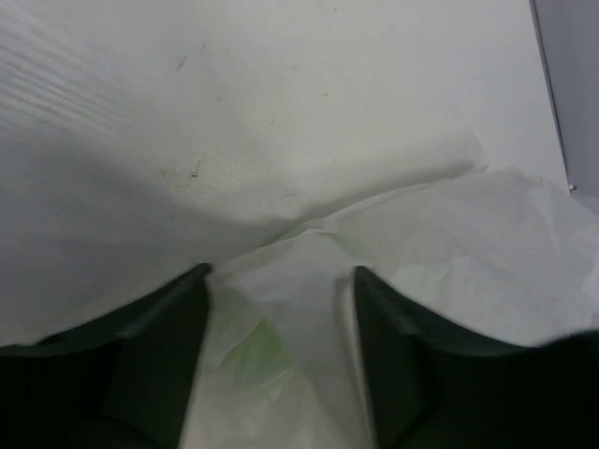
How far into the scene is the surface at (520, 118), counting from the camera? 42.7 cm
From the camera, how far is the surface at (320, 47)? 18.9 cm
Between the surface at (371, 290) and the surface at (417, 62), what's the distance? 20.0 cm
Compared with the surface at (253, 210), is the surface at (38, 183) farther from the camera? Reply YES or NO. NO
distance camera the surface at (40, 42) 11.2 cm
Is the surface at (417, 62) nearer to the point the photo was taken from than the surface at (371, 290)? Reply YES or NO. NO
